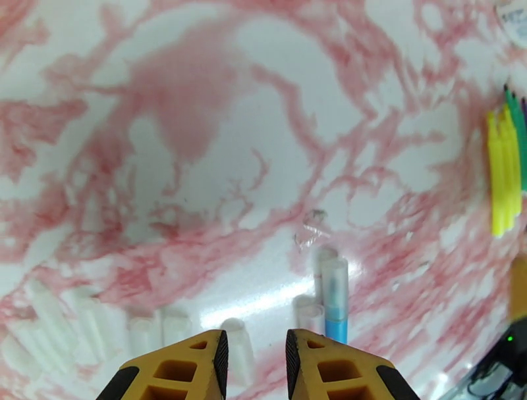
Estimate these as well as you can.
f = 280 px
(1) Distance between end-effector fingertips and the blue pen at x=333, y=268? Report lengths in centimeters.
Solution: Approx. 7.1 centimeters.
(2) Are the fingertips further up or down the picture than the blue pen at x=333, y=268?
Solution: Down.
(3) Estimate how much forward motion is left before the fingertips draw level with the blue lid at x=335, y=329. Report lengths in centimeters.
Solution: Approx. 3.9 centimeters.
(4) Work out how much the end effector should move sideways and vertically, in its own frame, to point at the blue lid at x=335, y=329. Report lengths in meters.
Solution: Right: 0.044 meters, down: 0.049 meters.
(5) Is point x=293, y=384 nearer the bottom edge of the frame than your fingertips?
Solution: Yes.
